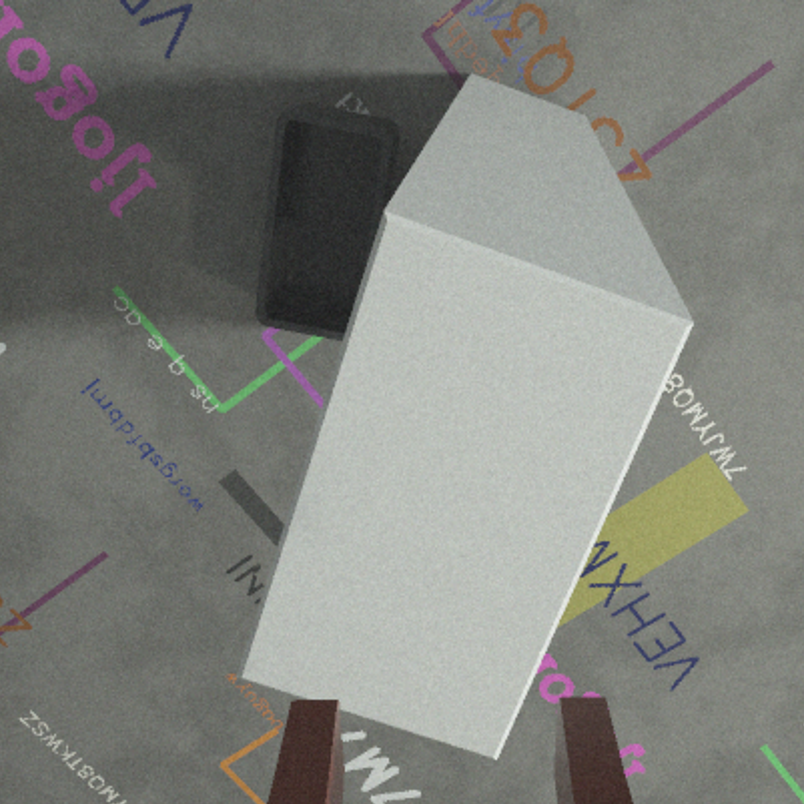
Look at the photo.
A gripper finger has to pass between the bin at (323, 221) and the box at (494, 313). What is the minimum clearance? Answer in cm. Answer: around 0.9 centimetres
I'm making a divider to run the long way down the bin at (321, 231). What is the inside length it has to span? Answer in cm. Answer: around 6.5 centimetres
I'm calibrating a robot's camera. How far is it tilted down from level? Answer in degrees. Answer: around 70°
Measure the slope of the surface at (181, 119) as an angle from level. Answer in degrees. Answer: around 0°
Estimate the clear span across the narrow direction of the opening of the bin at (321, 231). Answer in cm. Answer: around 3.1 centimetres
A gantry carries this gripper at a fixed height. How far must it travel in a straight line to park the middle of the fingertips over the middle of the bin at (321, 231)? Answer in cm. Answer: around 5.8 centimetres
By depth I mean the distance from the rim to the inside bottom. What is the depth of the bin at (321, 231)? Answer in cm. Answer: around 2.3 centimetres
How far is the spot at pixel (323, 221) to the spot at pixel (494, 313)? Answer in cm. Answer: around 26.3 centimetres
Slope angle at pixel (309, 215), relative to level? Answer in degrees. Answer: around 0°
